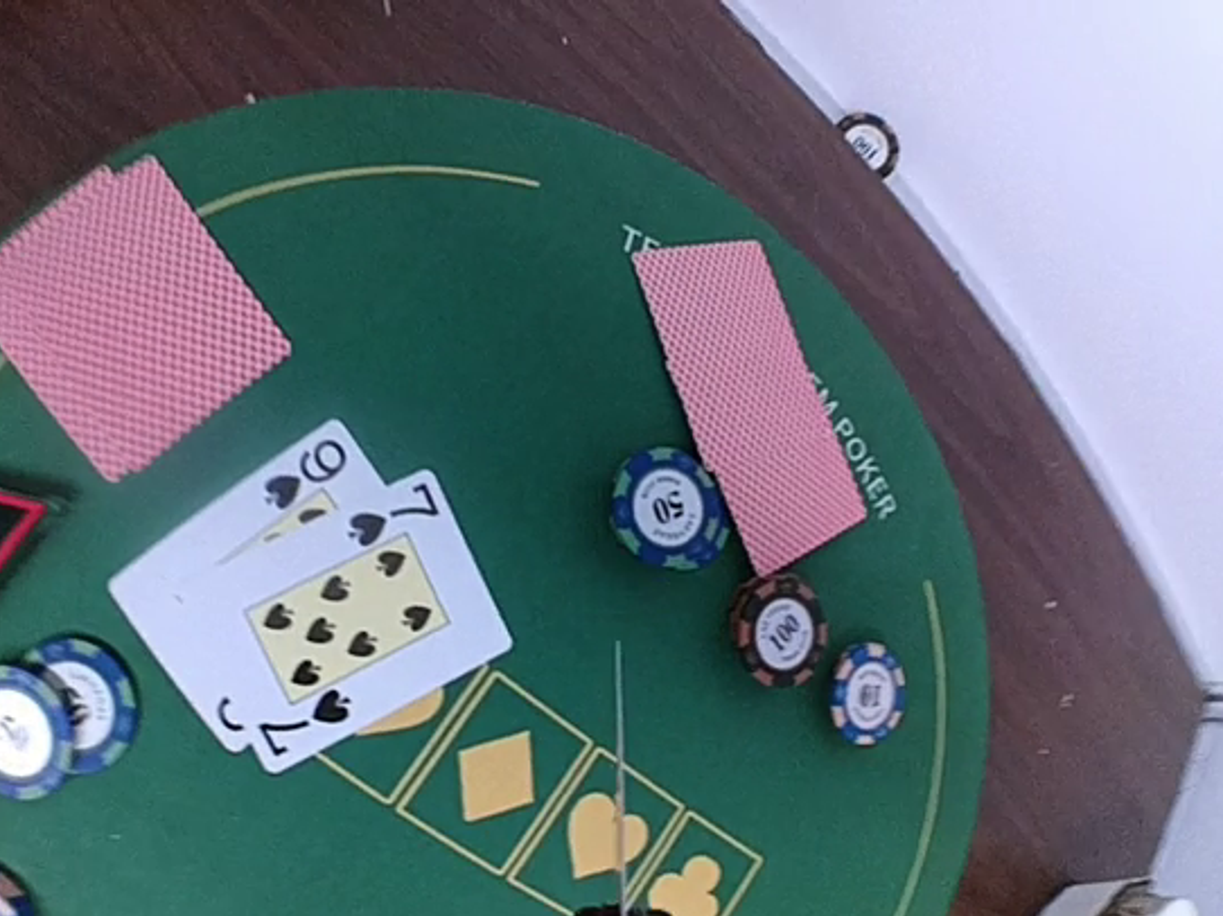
Can you estimate how long the pink-backed card at pixel (761, 427) is, in centimetres?
=> 12.9 centimetres
